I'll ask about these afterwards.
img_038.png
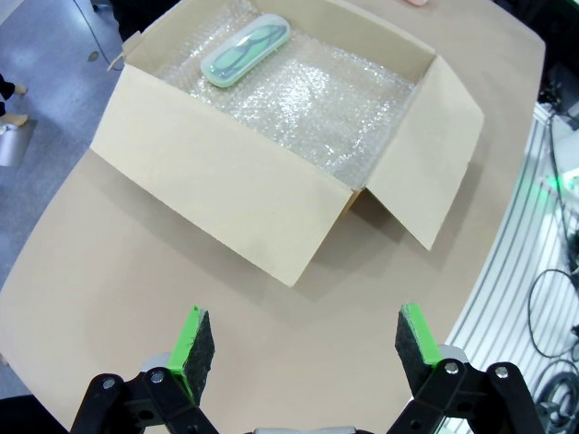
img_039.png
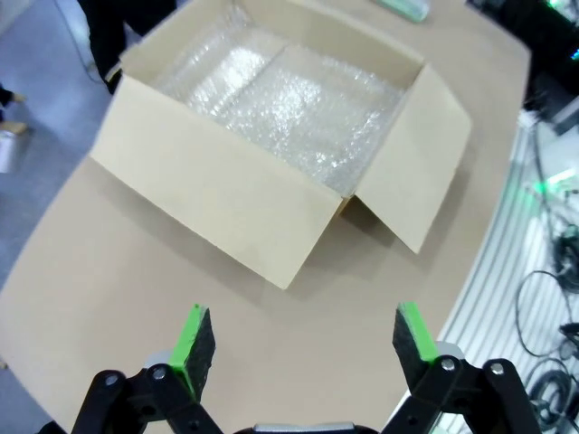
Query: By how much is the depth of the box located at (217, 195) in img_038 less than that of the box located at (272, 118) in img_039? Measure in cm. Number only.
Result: 10.4
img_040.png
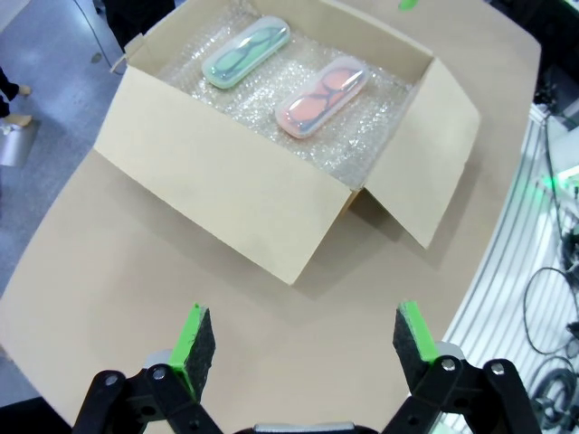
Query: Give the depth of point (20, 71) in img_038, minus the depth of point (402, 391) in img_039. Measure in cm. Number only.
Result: 130.9
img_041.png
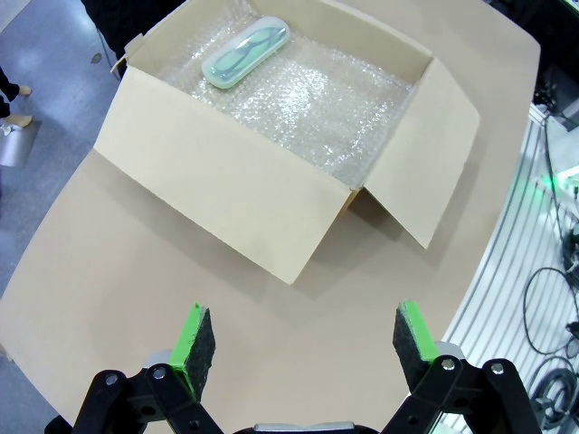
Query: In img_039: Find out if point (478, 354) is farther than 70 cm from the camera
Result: Nope
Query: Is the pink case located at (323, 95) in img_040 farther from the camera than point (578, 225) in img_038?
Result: Nope
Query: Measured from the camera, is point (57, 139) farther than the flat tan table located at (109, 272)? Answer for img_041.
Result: Yep
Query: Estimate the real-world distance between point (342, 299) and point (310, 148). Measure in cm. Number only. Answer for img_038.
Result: 20.4
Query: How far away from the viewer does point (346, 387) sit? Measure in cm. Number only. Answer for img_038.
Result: 37.8
